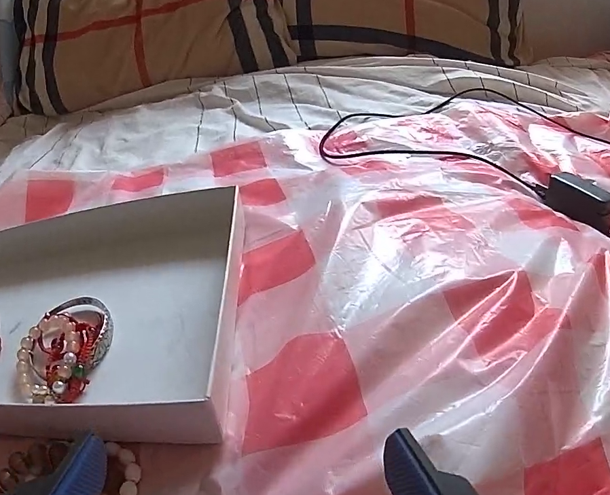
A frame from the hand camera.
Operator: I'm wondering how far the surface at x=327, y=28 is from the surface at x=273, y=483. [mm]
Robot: It's about 865 millimeters.
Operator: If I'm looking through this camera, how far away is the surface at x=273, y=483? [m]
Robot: It's 0.145 meters away.
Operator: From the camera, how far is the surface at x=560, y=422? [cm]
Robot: Depth: 14.3 centimeters.
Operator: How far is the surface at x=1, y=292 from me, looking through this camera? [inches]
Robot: 10.9 inches from the camera.
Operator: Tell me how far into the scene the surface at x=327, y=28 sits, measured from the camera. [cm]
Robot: It's roughly 80.2 centimeters from the lens.
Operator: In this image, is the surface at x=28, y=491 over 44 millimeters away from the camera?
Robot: Yes.
